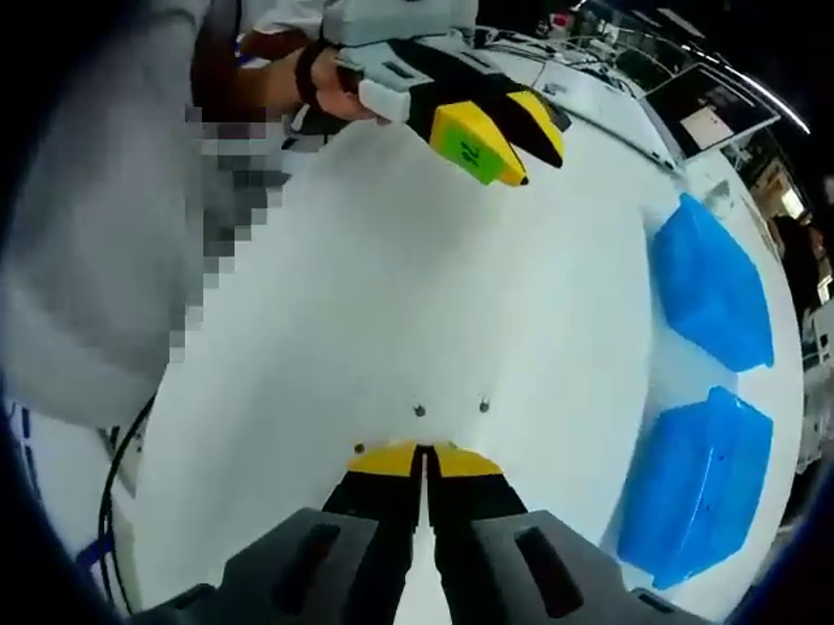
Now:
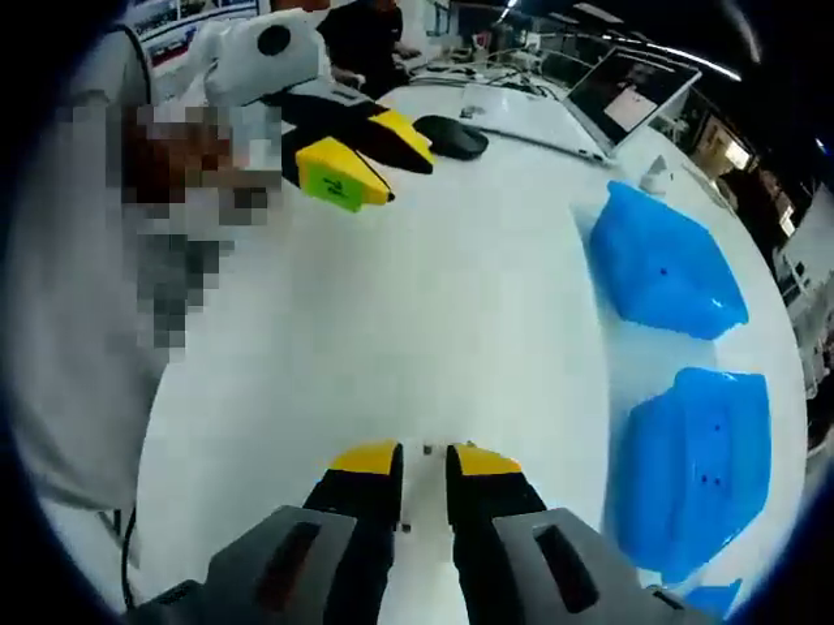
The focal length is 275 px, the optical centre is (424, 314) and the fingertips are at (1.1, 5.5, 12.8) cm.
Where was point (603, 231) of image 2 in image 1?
[667, 238]
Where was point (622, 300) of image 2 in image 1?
[671, 308]
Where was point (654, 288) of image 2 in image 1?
[701, 307]
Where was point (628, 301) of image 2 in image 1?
[677, 312]
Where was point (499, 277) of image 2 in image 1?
[561, 267]
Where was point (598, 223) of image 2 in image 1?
[663, 229]
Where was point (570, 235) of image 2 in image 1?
[636, 233]
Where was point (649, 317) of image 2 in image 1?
[691, 332]
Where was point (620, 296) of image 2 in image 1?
[671, 304]
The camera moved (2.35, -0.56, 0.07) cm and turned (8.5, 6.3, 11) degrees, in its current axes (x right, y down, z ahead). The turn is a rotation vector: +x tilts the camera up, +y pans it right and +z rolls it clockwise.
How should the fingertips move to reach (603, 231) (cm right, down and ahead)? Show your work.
Match in image 1: (667, 238)
Lens distortion: too large to triangulate
Depth ≈ 20.0 cm
Right of the camera ≈ 16.1 cm
Down from the camera ≈ -7.5 cm
From the fingertips = (right, down, depth) − fingertips = (16.1, -7.5, 20.0) − (1.1, 5.5, 12.8) = (15.0, -13.0, 7.2) cm
Would closing now pinch that exact spot? no
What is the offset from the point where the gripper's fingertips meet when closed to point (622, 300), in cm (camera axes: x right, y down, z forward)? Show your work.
Match in image 1: (671, 308)
Lens distortion: too large to triangulate
Depth ≈ 17.0 cm
Right of the camera ≈ 15.1 cm
Down from the camera ≈ -1.1 cm
From the fingertips = (right, down, depth) − fingertips = (15.1, -1.1, 17.0) − (1.1, 5.5, 12.8) = (14.0, -6.6, 4.2) cm
Would closing now pinch that exact spot? no
